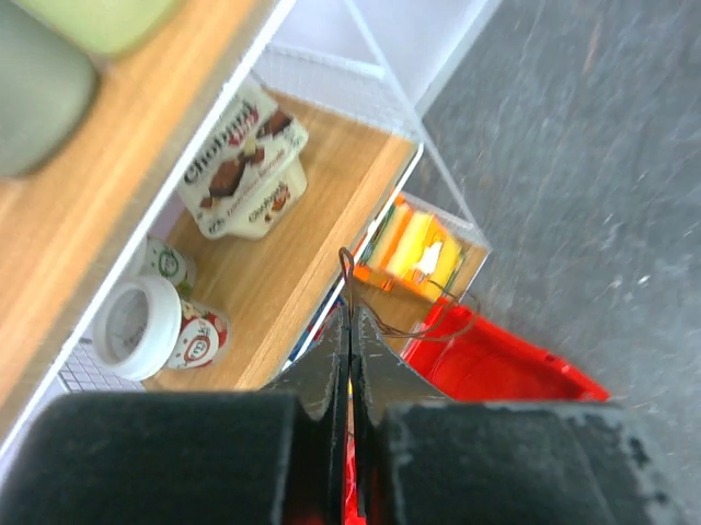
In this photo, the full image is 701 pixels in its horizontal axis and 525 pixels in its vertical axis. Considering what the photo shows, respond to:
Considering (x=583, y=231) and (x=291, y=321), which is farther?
(x=583, y=231)

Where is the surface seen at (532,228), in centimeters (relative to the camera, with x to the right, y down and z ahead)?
(21.0, -4.2, 51.2)

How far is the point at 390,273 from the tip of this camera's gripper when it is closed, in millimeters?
291

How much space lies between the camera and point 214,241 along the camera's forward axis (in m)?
0.383

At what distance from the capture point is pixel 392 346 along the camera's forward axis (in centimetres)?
52.9

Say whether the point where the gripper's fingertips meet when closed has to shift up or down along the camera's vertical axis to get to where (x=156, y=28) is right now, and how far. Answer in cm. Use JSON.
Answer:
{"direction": "up", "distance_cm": 13.6}

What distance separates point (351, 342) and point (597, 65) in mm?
585

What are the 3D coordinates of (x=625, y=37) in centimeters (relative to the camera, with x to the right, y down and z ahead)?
(33.4, -28.1, 52.8)

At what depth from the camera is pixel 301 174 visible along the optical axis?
33.7 cm

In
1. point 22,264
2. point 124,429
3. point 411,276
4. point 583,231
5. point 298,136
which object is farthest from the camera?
point 583,231

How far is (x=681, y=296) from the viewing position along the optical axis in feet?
1.398

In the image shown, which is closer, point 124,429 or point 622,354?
point 124,429

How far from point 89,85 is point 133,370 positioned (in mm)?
171

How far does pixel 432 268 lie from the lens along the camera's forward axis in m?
0.437

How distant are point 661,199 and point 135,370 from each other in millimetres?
525

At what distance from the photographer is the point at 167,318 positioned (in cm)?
28.0

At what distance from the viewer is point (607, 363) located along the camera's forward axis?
438mm

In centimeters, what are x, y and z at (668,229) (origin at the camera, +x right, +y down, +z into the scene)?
(32.8, -3.6, 44.8)

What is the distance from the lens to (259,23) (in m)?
0.187

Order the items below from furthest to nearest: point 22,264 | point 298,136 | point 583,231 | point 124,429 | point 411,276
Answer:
point 583,231
point 411,276
point 298,136
point 22,264
point 124,429

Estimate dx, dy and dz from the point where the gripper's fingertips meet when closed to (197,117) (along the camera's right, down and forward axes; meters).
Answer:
(-0.067, -0.083, 0.036)

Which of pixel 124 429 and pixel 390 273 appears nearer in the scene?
pixel 124 429

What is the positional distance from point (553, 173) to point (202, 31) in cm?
45.0

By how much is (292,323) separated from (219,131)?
0.559 feet

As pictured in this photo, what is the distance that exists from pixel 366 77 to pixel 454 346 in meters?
0.339

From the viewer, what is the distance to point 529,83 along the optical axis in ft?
1.864

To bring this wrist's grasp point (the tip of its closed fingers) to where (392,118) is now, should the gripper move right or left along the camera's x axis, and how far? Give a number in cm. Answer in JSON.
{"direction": "right", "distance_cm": 2.8}
